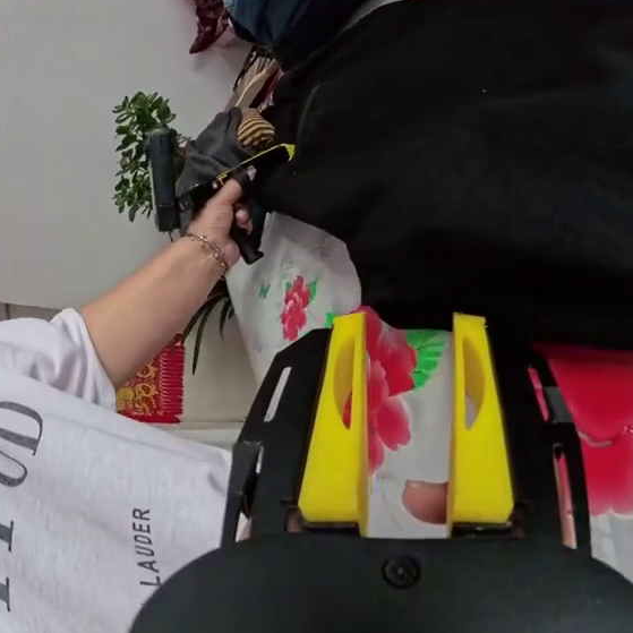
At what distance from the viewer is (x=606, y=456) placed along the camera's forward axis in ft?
0.303

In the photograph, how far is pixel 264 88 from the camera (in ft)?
3.227

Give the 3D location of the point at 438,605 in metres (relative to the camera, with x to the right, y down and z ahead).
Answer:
(0.016, 0.046, 0.035)

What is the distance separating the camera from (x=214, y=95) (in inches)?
51.47

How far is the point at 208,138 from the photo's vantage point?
2.215ft

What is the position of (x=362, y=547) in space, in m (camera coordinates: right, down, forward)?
(0.006, 0.040, 0.046)

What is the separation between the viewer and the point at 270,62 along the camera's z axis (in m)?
0.900

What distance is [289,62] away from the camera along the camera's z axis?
0.638 metres

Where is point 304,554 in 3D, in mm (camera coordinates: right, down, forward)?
(-4, 41, 47)

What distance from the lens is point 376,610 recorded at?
37 millimetres

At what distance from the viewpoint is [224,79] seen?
4.195ft

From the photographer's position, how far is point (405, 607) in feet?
0.119
